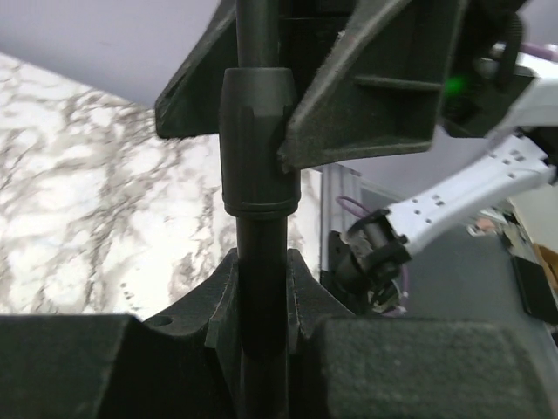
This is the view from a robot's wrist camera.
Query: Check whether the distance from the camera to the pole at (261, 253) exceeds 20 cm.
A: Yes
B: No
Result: B
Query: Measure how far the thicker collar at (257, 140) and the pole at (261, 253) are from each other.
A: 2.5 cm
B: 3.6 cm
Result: B
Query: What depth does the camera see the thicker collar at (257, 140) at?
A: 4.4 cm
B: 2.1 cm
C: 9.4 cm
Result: C
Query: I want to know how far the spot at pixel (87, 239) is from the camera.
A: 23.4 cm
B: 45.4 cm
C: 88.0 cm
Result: B
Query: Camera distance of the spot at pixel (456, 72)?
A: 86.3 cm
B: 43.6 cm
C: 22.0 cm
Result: C
